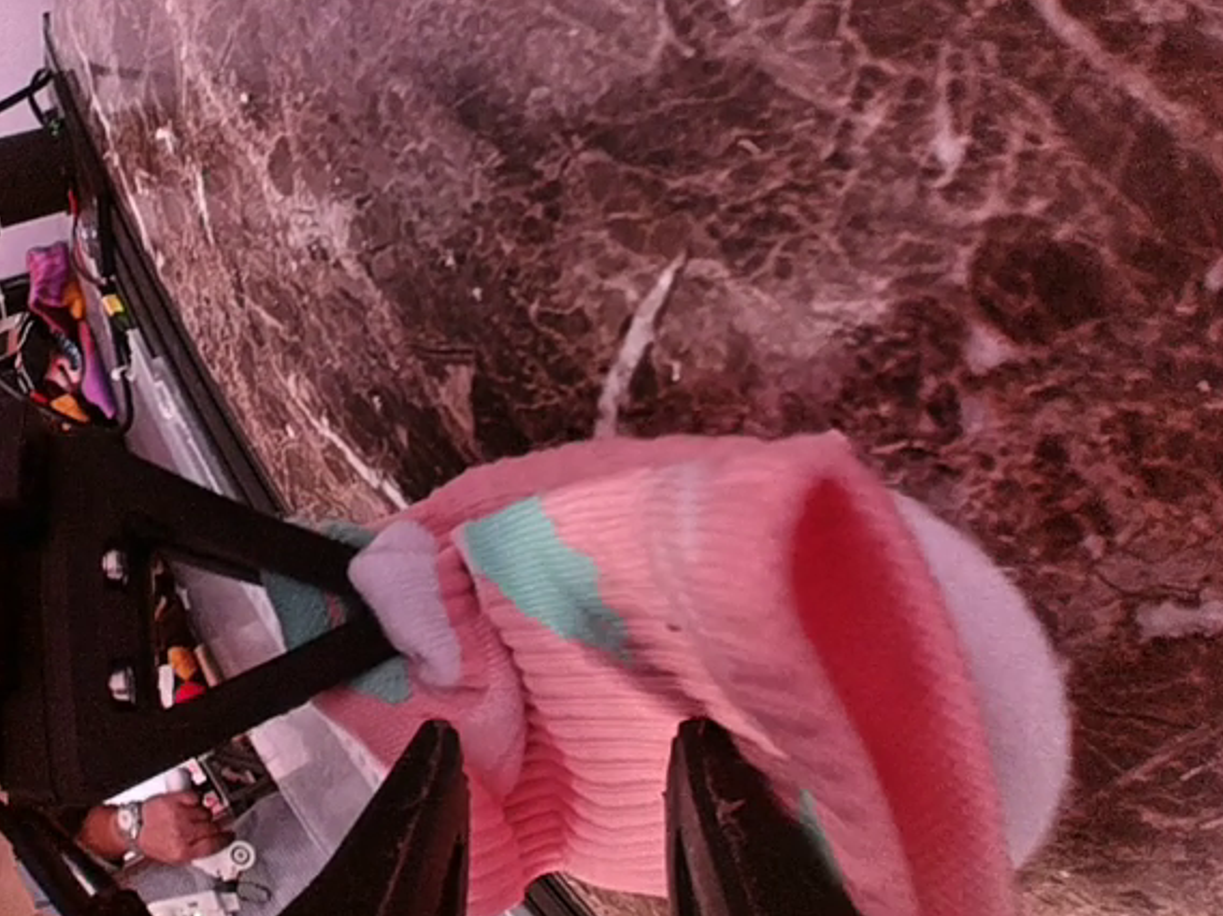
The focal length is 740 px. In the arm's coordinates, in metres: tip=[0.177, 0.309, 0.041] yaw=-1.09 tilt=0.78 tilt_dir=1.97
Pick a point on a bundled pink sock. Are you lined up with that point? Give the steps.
Bundled pink sock: pixel (592, 594)
Spot straight below the gripper: (567, 784)
Error right in the picture ≈ -0.009 m (measured in the arm's xy plane; from this camera angle, the point appears right of the landing spot)
Error up in the picture ≈ 0.022 m
Picture right, in the arm's axes = (cos(yaw), sin(yaw)) = (cos(-1.09), sin(-1.09)) = (0.462, -0.887)
Picture up, in the arm's axes = (-sin(yaw), cos(yaw)) = (0.887, 0.462)
Move = error right × picture right + error up × picture up = -0.009 × (0.462, -0.887) + 0.022 × (0.887, 0.462) = (0.015, 0.018) m
Target = tip + move = (0.177, 0.309) + (0.015, 0.018) = (0.192, 0.327) m
Distance to move = √(0.015² + 0.018²) = 0.023 m
Lined up (within 0.02 m)? 0.023 ≥ 0.02, so no
